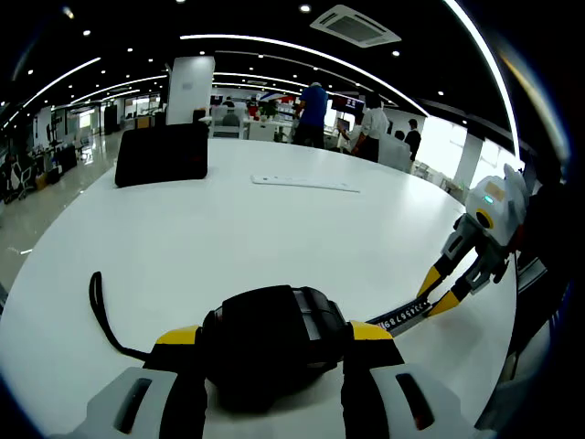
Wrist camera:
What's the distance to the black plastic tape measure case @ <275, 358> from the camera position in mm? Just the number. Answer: 65
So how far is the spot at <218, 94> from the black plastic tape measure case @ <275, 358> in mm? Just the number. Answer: 7114
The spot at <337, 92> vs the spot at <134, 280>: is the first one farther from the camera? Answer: yep
